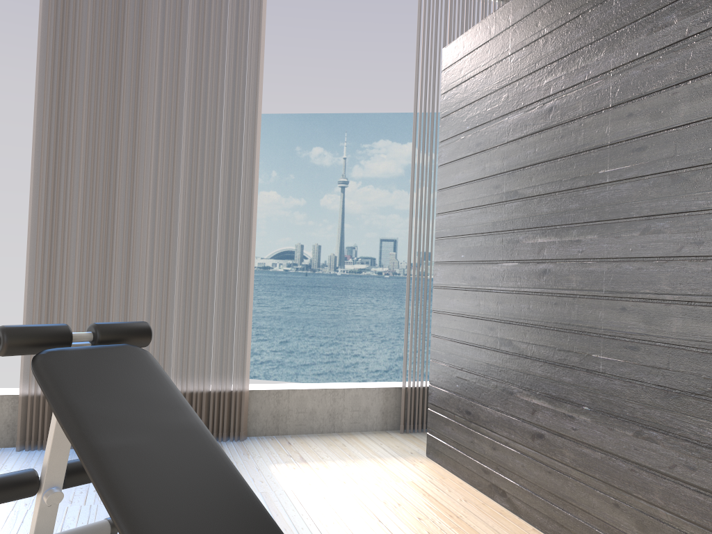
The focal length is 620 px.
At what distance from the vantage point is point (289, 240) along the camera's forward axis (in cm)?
3377

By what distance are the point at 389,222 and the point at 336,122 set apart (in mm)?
6191

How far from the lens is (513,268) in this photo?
254cm

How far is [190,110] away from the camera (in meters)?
3.27

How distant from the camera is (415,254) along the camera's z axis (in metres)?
3.70

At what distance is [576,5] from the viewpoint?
2243 millimetres

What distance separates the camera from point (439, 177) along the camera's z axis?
321 centimetres

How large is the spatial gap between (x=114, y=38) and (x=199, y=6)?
48cm

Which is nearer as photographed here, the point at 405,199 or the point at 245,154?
the point at 245,154

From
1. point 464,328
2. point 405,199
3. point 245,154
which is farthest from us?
point 405,199

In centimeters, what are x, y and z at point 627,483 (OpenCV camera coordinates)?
(84, 67, 191)

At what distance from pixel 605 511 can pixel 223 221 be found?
2278 millimetres

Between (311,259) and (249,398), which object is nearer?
(249,398)

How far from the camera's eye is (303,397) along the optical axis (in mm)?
3554

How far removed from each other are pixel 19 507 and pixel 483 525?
5.72 feet

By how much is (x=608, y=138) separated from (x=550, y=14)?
2.13 feet

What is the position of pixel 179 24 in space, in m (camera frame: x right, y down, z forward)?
(-0.94, -1.29, 3.27)

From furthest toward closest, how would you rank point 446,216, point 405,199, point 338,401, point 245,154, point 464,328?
point 405,199 > point 338,401 > point 245,154 > point 446,216 > point 464,328

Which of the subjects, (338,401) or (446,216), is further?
(338,401)

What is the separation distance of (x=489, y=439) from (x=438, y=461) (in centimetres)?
51

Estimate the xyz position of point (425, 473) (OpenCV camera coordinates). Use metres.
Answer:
(0.33, 0.98, 2.93)

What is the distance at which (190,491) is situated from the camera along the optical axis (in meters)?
1.44

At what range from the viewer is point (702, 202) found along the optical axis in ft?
5.57
